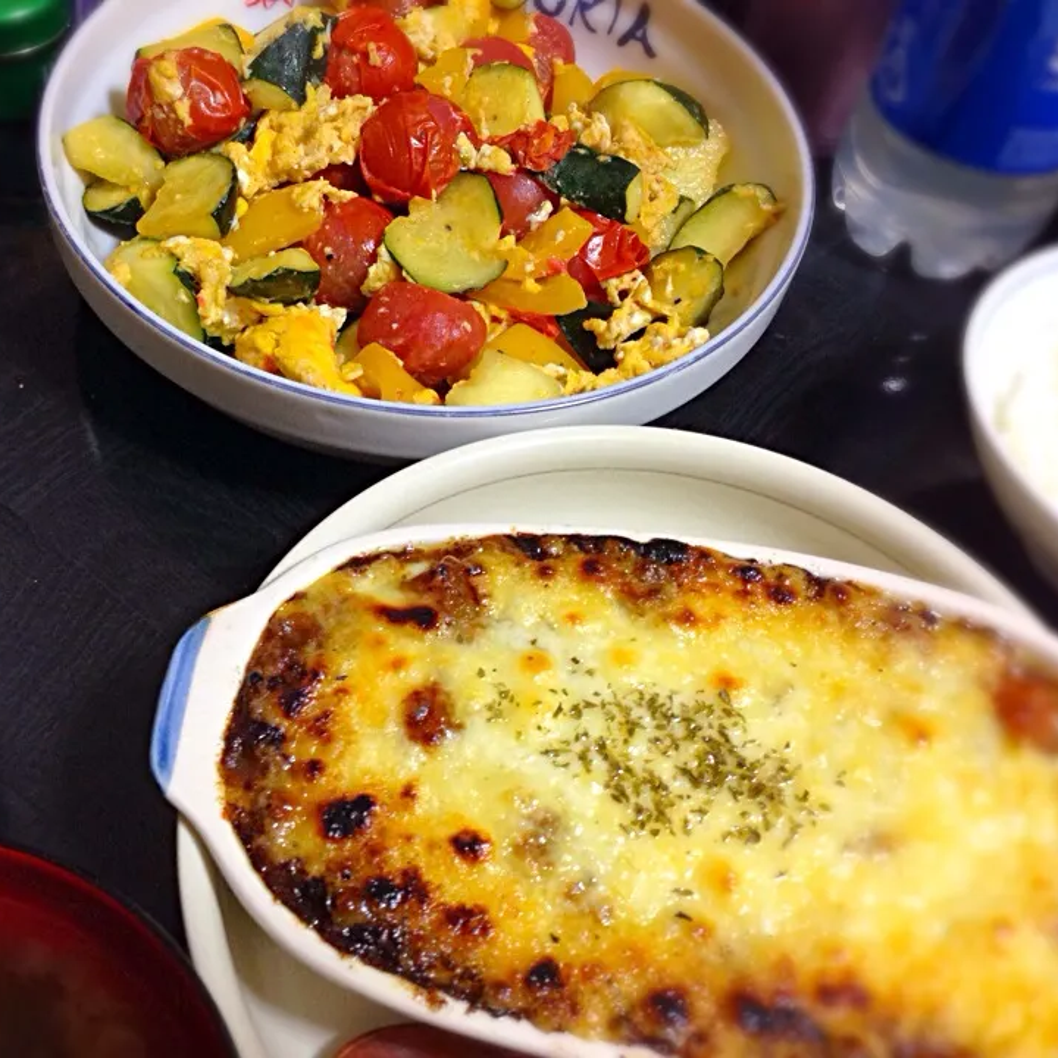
the sliced zucchini at x=450, y=237 est. width (centimetres) = 2.8
longest side of the cherry tomato at x=423, y=329 (centimetres) = 2.9
the scrambled egg at x=300, y=141 span (centimetres) = 3.9
point-to-point distance the sliced zucchini at x=450, y=237–the scrambled egg at x=300, y=141 (centimetres) = 4.8
